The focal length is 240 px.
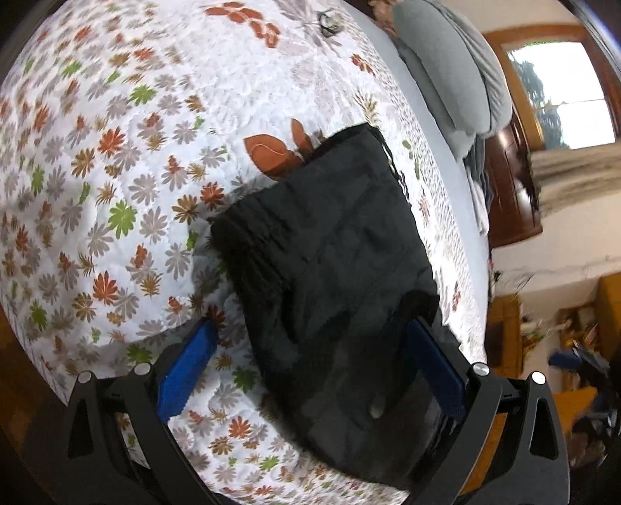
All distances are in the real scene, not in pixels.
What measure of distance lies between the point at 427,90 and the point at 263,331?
1.15m

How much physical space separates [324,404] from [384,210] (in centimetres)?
12.4

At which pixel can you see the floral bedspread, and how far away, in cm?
(116,175), 7.2 cm

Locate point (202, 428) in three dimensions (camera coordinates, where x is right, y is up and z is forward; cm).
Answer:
(-5.5, -8.6, 8.5)

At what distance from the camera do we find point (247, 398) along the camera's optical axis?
106 mm

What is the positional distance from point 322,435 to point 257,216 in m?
0.12

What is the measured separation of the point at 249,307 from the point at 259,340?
14 mm

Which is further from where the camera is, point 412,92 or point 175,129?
point 412,92

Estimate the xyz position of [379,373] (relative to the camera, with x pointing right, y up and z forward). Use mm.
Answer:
(43, -77, 135)

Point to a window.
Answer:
[562,93]

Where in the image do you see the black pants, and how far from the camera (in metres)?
(333,272), 0.114 metres

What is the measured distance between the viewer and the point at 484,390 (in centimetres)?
5.1

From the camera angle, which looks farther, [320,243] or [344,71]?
[344,71]

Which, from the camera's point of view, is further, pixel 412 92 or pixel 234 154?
pixel 412 92

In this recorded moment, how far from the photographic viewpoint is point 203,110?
103 mm

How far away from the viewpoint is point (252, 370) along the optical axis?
11.2 cm

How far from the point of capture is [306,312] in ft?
0.32

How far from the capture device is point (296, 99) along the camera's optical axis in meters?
0.17

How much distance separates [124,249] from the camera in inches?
3.01

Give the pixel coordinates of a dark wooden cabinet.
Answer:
(512,182)

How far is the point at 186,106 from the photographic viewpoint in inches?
3.70
